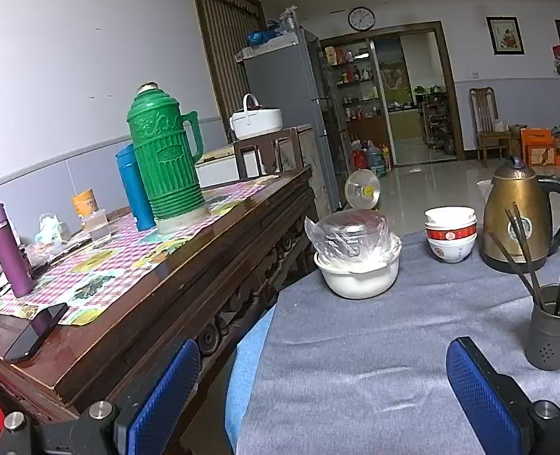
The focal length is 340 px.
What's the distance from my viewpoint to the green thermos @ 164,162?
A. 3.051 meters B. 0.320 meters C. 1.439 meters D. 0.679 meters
D
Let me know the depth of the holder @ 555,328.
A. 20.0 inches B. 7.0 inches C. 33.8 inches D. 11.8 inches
D
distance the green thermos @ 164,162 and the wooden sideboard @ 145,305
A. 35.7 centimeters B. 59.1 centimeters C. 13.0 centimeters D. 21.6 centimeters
A
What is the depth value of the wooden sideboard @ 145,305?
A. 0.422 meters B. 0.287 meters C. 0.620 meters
A
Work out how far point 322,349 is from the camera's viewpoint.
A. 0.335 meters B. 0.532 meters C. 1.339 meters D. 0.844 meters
B
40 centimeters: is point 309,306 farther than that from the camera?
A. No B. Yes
B
